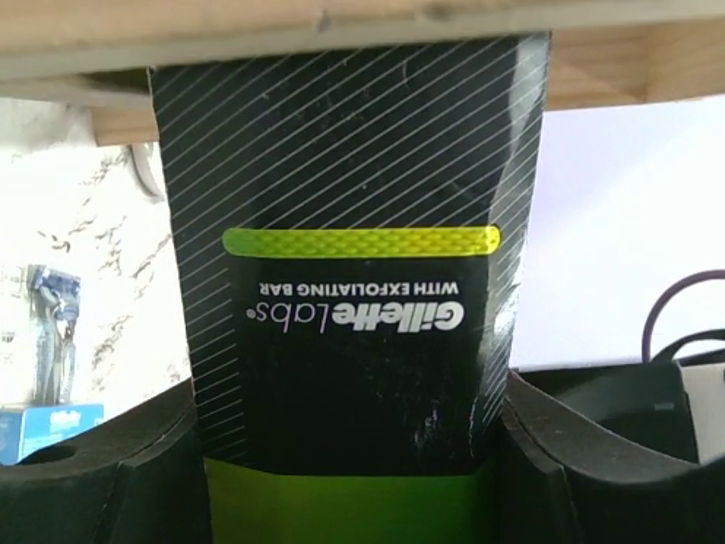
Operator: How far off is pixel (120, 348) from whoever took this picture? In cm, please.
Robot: About 47.1 centimeters
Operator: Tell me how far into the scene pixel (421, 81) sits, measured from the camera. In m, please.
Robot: About 0.071 meters
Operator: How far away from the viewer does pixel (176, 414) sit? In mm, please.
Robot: About 91 millimeters
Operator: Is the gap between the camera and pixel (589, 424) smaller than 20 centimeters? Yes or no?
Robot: Yes
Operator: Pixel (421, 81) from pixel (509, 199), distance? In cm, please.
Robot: About 1.9 centimeters
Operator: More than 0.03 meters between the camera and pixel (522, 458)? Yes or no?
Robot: Yes
